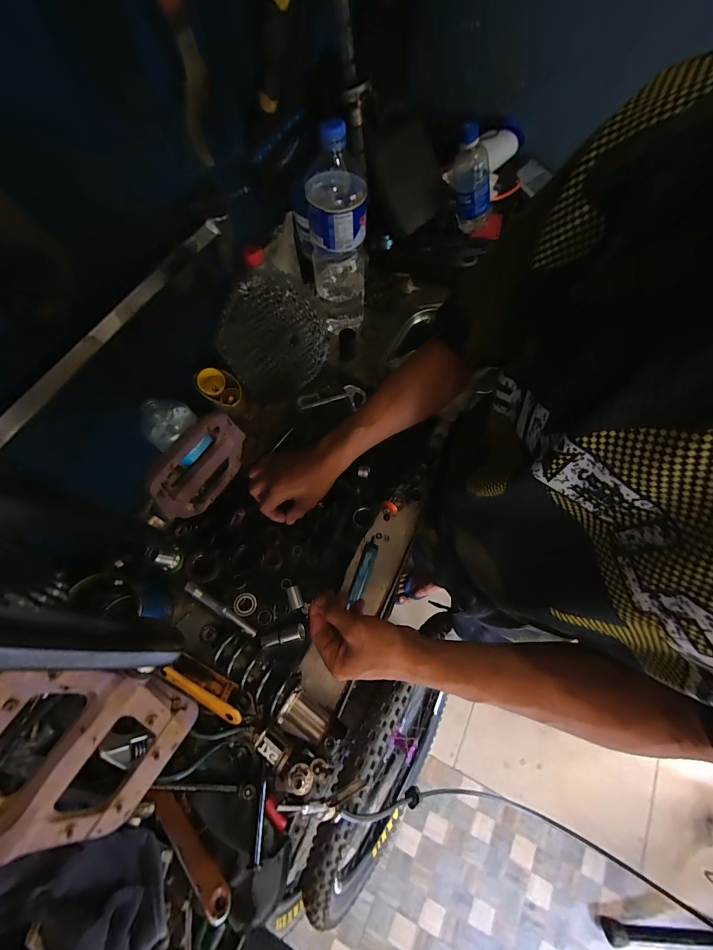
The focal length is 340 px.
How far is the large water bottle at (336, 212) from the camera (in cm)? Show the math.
Edges: (336, 118), (336, 333)
Physical span across the line of sight ≈ 36.3 cm
Span in pixels = 333 - 118 = 215 px
Distance from the camera = focal length · physical span / span in pixels = 340 · 36.3 / 215 = 57.4 cm
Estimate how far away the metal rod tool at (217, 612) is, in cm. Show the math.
Edges: (185, 585), (256, 636)
Physical span across the line of sight ≈ 12.9 cm
Span in pixels = √((256 - 185)² + (636 - 585)²) = 87 px
Distance from the camera = focal length · physical span / span in pixels = 340 · 12.9 / 87 = 50.4 cm
